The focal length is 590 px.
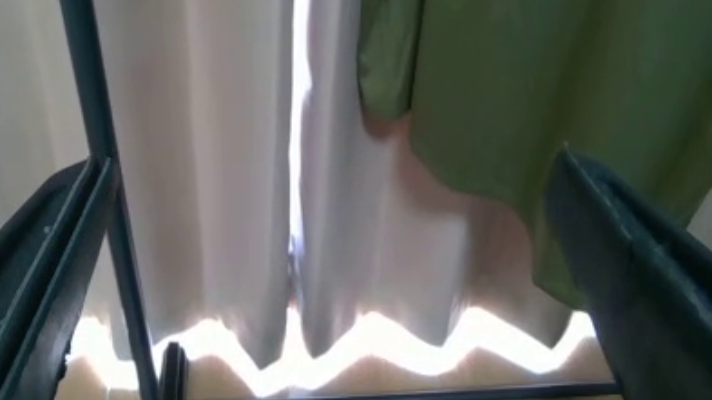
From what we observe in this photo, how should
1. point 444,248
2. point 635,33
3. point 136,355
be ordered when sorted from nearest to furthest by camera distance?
point 635,33
point 136,355
point 444,248

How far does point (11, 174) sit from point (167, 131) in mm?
200

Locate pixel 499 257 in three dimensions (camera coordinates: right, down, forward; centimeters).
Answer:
(19.4, 8.0, 86.2)

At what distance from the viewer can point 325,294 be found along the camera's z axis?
0.858 m

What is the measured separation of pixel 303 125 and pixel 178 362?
1.512ft

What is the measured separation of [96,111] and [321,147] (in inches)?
12.05

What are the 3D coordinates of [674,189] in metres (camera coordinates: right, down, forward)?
(0.227, -0.008, 0.459)

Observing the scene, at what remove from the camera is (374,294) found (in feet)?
3.040

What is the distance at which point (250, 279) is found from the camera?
824mm

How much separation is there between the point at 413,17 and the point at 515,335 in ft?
1.872

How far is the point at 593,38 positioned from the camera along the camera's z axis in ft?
1.546

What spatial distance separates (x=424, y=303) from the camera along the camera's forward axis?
3.008ft

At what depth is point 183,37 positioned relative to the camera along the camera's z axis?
648mm

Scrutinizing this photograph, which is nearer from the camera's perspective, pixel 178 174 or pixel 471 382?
pixel 178 174

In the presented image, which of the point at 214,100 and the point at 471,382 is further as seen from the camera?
the point at 471,382

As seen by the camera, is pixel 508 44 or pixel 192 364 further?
pixel 192 364

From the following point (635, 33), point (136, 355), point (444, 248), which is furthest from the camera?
point (444, 248)

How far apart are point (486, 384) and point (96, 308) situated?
1.970ft

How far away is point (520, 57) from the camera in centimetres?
52.6

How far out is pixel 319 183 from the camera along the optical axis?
732mm

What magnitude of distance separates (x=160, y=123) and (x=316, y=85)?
197 mm

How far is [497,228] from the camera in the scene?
0.822 meters

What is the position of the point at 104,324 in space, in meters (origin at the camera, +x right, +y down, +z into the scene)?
(-0.382, 0.189, 0.862)
